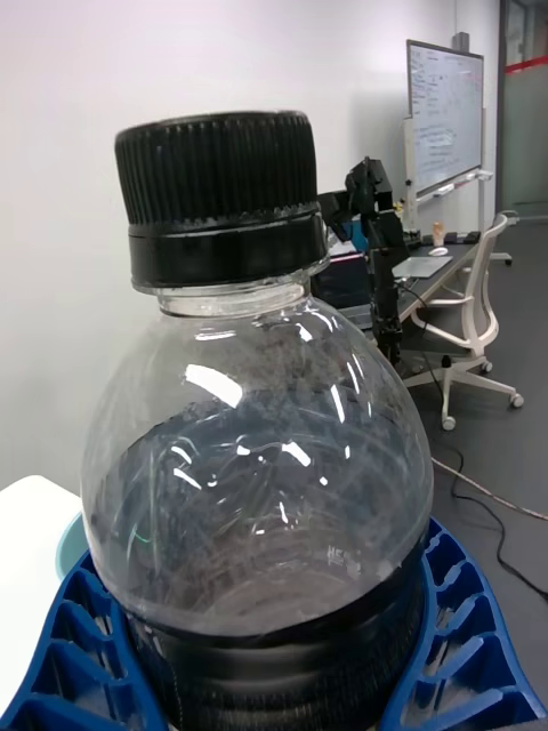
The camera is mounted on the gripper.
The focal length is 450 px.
Query: How far is the surface at (61, 390) from where the picture was taken?
Result: approx. 1.53 metres
Query: Could you estimate how far the surface at (404, 115) is from the camera?
Result: approx. 3.35 metres
Query: Give me the range from the camera to the surface at (428, 79).
Result: approx. 2.93 metres
Query: Depth reading at the surface at (22, 491)?
Result: approx. 0.89 metres
Query: Depth comparison between the surface at (417, 313) and the surface at (371, 143): which is farther?
Result: the surface at (371, 143)
Query: Does the surface at (478, 42) sit beyond the 10 metres mark from the camera? Return a boolean.
Result: false
Query: how far between the surface at (22, 491) and the surface at (428, 79)
Result: approx. 3.35 metres
